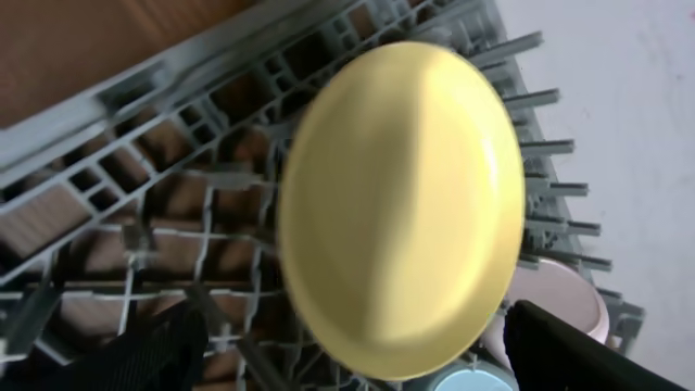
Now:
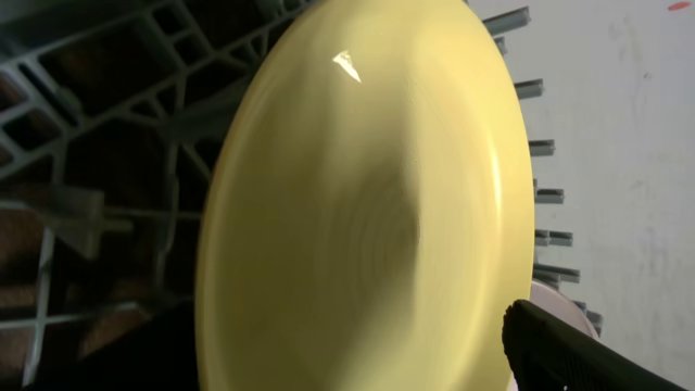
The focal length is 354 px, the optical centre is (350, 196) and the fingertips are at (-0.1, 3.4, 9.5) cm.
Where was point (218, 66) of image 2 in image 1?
[301, 91]
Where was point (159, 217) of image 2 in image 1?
[263, 185]
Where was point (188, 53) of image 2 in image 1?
[283, 85]
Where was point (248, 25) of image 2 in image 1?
[320, 63]
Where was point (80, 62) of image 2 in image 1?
[227, 95]
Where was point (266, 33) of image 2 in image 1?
[332, 67]
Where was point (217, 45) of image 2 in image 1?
[301, 78]
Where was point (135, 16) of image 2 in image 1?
[253, 67]
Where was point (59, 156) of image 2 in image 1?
[215, 149]
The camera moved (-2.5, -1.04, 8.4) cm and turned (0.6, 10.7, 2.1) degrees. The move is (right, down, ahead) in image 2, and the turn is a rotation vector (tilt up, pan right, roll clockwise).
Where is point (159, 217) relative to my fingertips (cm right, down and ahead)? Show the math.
Same point in image 1: (263, 185)
Lens distortion: small, but there's too little parallax to triangulate reliably
Depth ≈ 14.8 cm
Right of the camera = (x − centre x) × depth ÷ focal length = (159 − 350) × 14.8 ÷ 354 = -8.0 cm
Down from the camera = (y − centre y) × depth ÷ focal length = (217 − 196) × 14.8 ÷ 354 = 0.9 cm
Offset = (right, down, depth) − fingertips = (-8.0, 0.9, 14.8) − (-0.1, 3.4, 9.5) = (-7.9, -2.5, 5.3) cm
Is that point where the fingertips would close? no
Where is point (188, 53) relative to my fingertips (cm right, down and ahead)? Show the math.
Same point in image 1: (283, 85)
Lens distortion: small
With the camera's turn undone = (283, 85) rotated by (-0.6, -10.7, -2.1) degrees = (207, 87)
Shift in y = 87 − 53 = 34 px
Pixels from centre = 87 − 196 = -109 px
Depth = (focal length × move down − pixels from centre × move ahead) ÷ shift = (354 × (-1.04) − (-109) × 8.4) ÷ 34 = (-368.16 − (-915.6)) ÷ 34 = 547.44 ÷ 34 = 16.1 cm
Right of the camera = (x − centre x) × depth ÷ focal length = (188 − 350) × 16.1 ÷ 354 = -7.4 cm
Down from the camera = (y − centre y) × depth ÷ focal length = (53 − 196) × 16.1 ÷ 354 = -6.5 cm
Offset = (right, down, depth) − fingertips = (-7.4, -6.5, 16.1) − (-0.1, 3.4, 9.5) = (-7.3, -9.9, 6.6) cm
Is that point where the fingertips would close? no
